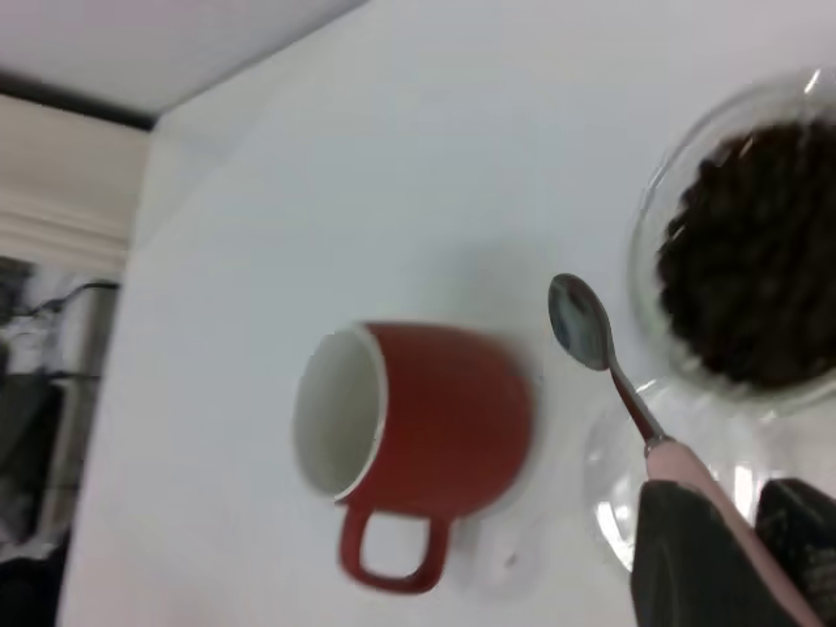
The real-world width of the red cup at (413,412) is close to four inches.
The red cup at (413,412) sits thirteen inches from the camera.
